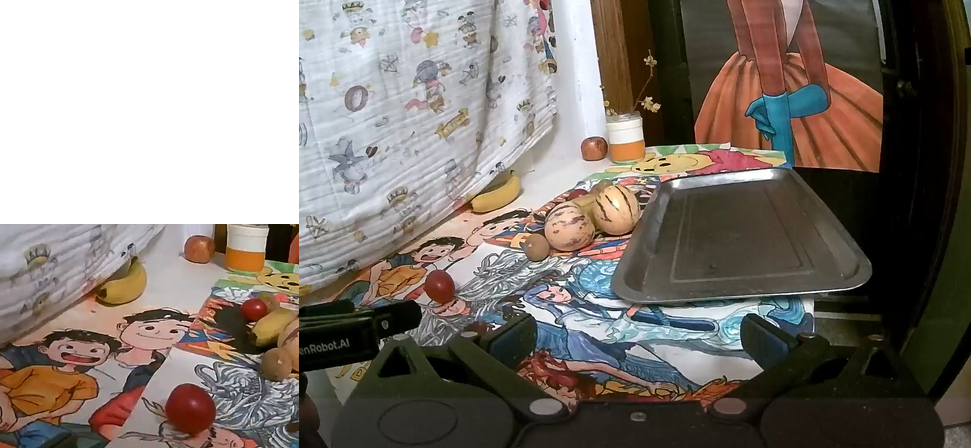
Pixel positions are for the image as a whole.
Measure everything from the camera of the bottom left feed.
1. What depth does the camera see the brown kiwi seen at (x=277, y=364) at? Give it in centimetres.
29.2 cm
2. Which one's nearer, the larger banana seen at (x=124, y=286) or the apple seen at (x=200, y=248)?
the larger banana
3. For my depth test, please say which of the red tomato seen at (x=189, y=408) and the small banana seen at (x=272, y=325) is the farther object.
the small banana
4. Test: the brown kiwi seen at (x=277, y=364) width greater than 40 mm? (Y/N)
N
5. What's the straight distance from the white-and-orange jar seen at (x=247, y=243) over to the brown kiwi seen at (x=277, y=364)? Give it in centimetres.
42.6 cm
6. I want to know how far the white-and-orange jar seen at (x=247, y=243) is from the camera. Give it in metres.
0.657 m
